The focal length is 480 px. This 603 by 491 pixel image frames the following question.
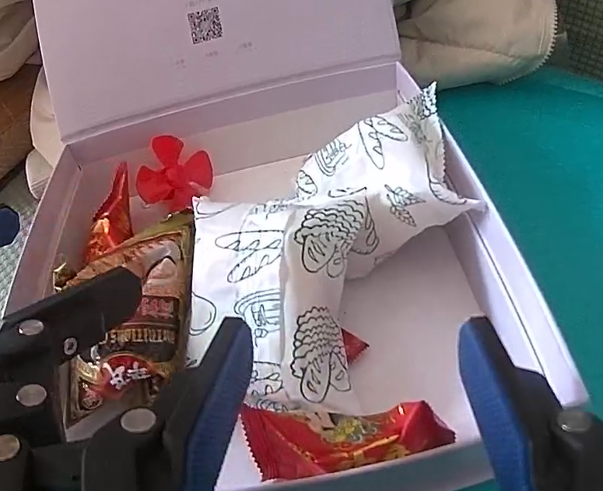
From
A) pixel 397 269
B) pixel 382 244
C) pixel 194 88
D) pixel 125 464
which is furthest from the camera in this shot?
pixel 194 88

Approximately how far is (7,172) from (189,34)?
0.224m

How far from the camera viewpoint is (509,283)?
0.556ft

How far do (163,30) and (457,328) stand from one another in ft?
0.750

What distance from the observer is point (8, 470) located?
6.5 centimetres

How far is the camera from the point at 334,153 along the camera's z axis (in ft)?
0.728

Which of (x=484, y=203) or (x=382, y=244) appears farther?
(x=382, y=244)

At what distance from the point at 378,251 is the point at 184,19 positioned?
0.573 ft

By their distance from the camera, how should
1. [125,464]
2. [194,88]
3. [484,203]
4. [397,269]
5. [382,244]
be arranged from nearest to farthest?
[125,464]
[484,203]
[382,244]
[397,269]
[194,88]

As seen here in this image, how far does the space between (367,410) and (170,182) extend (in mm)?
173

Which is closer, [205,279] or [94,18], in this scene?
[205,279]

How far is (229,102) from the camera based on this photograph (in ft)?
0.901

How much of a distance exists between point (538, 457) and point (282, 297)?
0.112 m

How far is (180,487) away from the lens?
7.1cm

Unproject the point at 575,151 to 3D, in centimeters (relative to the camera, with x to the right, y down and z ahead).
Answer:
(17.7, -5.9, 26.9)

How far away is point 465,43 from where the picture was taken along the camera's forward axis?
0.962 ft

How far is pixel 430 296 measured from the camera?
0.219m

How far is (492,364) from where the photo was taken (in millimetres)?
95

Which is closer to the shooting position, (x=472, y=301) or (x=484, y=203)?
(x=484, y=203)

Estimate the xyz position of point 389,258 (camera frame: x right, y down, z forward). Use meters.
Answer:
(0.044, 0.007, 0.238)

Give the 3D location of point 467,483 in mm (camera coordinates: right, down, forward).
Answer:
(61, 93, 160)

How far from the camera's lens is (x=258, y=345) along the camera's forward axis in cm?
17.2

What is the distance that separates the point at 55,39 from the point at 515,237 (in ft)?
0.977
